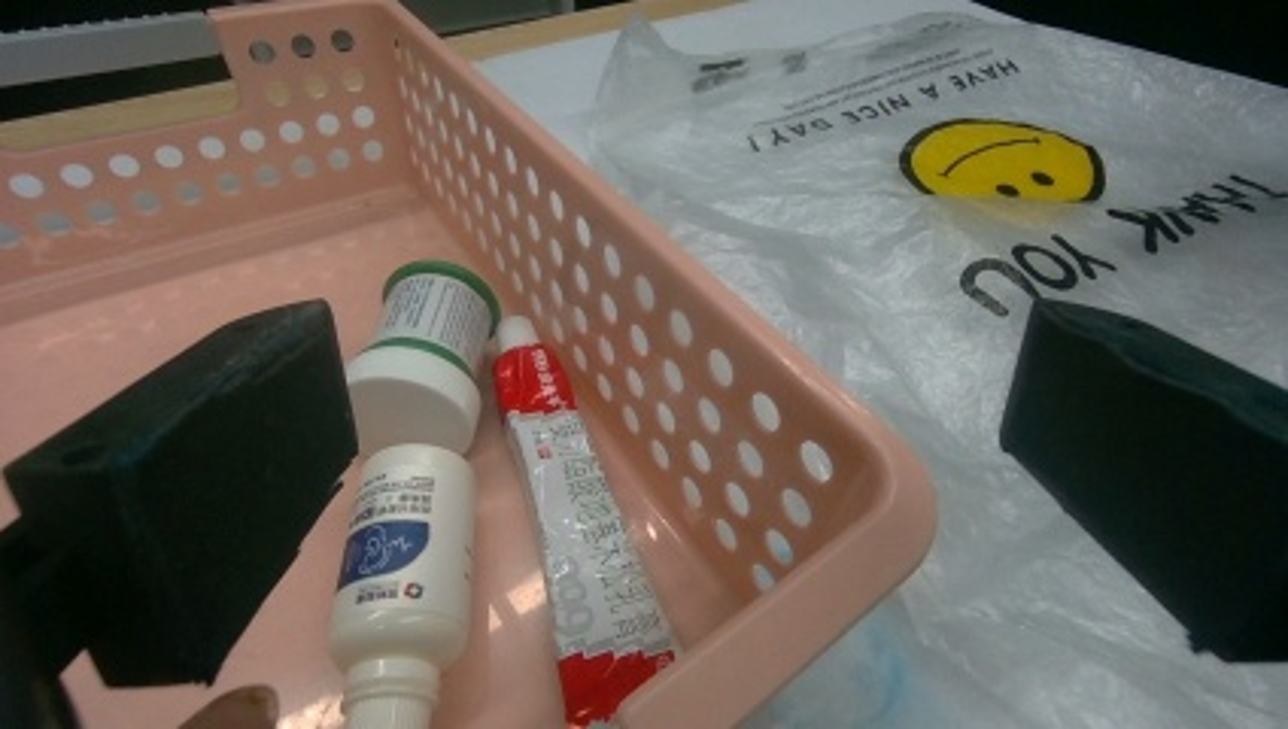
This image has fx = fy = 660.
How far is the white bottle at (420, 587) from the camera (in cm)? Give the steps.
True span ~ 2.8 cm
Edges: (342, 584), (470, 589)
Span in the image = sqrt((470 - 342)**2 + (589 - 584)**2) = 128 px
Distance = focal length * true span / span in the image = 660 * 2.8 / 128 = 14.4 cm
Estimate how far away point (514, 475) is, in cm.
20.4
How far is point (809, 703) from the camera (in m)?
0.163
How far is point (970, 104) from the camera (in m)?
0.403
